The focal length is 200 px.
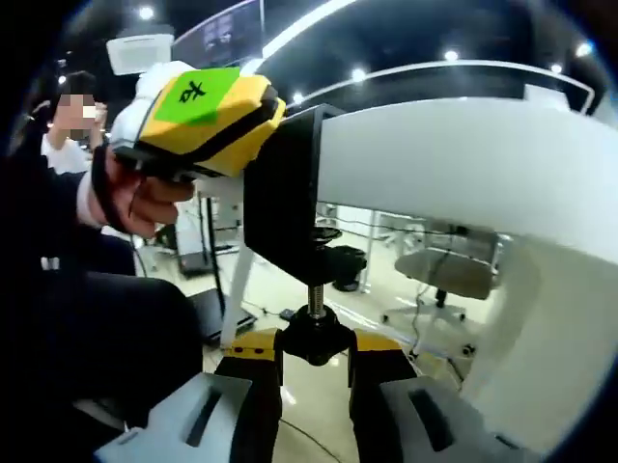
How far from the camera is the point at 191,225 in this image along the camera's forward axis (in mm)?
1701

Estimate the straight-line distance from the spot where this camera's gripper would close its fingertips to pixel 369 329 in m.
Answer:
1.051

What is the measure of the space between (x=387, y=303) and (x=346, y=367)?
2.229ft

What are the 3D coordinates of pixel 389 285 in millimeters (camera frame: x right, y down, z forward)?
(581, 447, 1573)

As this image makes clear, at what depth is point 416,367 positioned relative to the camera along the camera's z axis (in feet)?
2.263

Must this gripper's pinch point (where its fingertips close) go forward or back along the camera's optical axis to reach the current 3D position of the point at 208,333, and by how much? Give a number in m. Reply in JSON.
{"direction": "forward", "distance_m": 0.643}

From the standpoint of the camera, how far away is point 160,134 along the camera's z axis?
0.141 feet

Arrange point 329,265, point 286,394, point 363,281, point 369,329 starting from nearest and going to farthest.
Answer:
point 329,265, point 286,394, point 369,329, point 363,281

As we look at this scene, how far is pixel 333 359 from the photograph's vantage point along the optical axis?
0.785 metres

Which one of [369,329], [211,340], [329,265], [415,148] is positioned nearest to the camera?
[415,148]

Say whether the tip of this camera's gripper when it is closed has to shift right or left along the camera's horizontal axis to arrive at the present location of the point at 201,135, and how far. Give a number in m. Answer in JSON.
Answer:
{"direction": "left", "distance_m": 0.046}

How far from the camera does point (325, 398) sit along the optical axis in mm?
566

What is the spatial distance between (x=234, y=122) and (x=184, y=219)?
2.047m

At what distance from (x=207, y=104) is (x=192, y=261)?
1917 mm

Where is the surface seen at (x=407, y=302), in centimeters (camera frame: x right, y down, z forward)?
(62.5, 50.2, 129.6)

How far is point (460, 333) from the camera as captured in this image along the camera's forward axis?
868mm

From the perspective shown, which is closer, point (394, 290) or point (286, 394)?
point (286, 394)

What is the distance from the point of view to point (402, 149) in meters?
0.037

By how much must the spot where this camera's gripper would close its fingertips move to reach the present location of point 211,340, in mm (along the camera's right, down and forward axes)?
(-517, 456, 640)

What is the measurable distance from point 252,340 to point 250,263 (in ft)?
2.074

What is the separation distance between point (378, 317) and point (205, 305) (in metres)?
1.025

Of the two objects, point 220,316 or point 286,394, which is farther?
point 220,316

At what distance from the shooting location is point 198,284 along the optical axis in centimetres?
132.6

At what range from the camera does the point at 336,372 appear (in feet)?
2.306

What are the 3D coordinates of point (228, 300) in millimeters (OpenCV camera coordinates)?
(-361, 273, 722)

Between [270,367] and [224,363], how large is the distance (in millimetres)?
19

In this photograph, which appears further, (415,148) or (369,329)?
(369,329)
